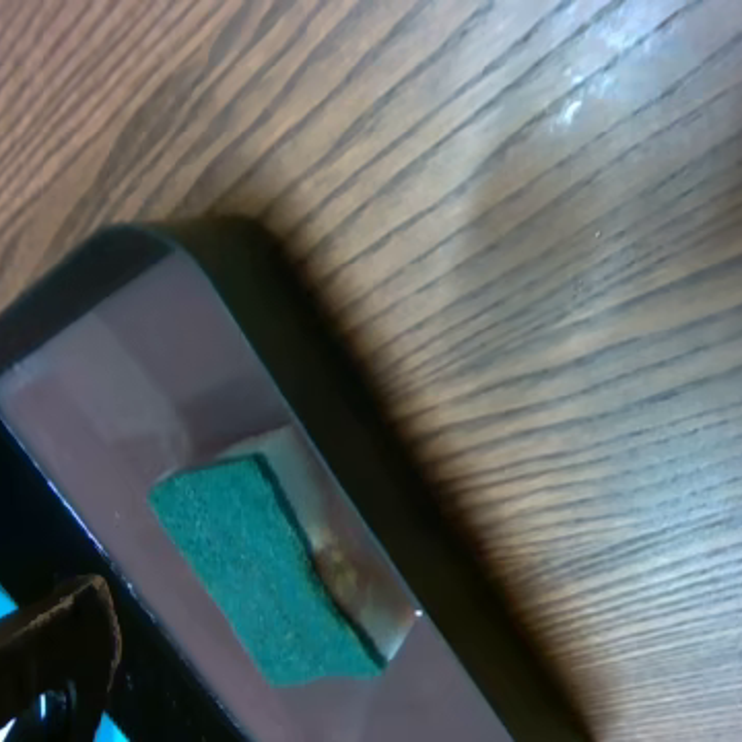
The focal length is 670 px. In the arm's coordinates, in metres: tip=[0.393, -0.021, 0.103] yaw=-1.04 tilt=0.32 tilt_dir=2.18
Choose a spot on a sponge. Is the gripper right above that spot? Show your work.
Sponge: pixel (221, 508)
Where the gripper would land: (559, 330)
Offset right in the picture ≈ -0.103 m
Offset up in the picture ≈ -0.068 m
Picture right, in the arm's axes = (cos(yaw), sin(yaw)) = (cos(-1.04), sin(-1.04)) = (0.506, -0.862)
Picture up, in the arm's axes = (-sin(yaw), cos(yaw)) = (0.862, 0.506)
Move = offset right × picture right + offset up × picture up = -0.103 × (0.506, -0.862) + (-0.068) × (0.862, 0.506) = (-0.111, 0.054) m
Goal = tip + move = (0.393, -0.021) + (-0.111, 0.054) = (0.282, 0.033) m
Distance to move = √((-0.111)² + 0.054²) = 0.123 m
Lined up (within 0.02 m)? 0.123 ≥ 0.02, so no
